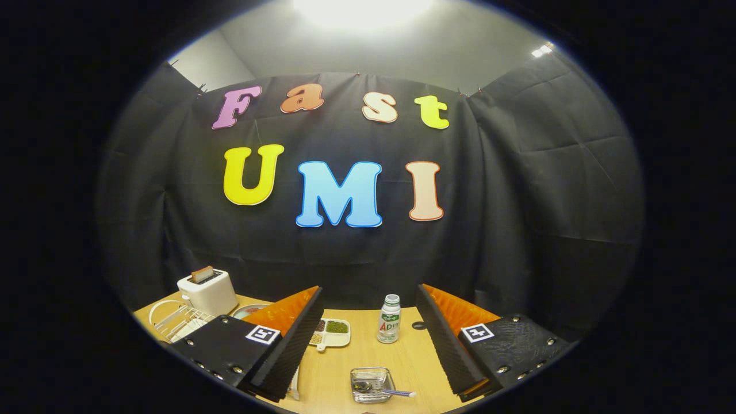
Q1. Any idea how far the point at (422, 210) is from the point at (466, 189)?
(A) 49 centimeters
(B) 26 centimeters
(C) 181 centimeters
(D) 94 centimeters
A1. B

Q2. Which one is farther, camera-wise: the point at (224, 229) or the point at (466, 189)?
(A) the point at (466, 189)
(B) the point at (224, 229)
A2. A

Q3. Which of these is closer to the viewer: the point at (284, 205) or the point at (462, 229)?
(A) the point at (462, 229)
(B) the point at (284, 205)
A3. B

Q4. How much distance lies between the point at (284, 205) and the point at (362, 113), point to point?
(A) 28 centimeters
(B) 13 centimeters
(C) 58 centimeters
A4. C

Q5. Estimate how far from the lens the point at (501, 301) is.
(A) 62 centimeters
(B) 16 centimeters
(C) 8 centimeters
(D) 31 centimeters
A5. A

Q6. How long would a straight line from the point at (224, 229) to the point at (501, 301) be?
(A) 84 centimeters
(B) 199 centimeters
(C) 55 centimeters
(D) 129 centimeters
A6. D

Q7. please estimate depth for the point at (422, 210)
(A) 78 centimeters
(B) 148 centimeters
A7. A

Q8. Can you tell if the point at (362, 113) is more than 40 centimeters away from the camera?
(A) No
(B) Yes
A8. B

